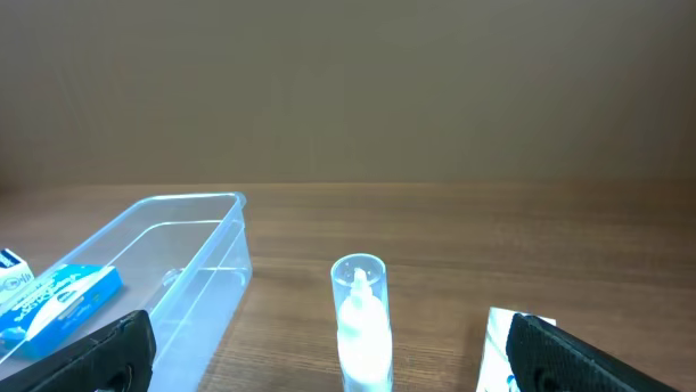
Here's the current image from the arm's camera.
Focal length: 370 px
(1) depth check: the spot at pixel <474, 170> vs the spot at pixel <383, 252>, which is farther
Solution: The spot at pixel <474, 170>
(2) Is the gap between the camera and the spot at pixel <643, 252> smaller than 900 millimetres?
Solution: Yes
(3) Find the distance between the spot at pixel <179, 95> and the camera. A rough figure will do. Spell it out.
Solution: Six hundred twenty-six millimetres
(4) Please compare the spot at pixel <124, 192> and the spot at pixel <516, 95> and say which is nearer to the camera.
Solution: The spot at pixel <516, 95>
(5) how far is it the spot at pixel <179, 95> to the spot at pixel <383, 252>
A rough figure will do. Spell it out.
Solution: Four hundred forty-nine millimetres
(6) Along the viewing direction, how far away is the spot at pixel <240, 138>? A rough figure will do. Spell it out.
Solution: Six hundred forty-two millimetres
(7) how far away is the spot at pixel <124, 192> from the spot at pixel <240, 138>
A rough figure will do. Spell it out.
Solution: Two hundred eighty-two millimetres
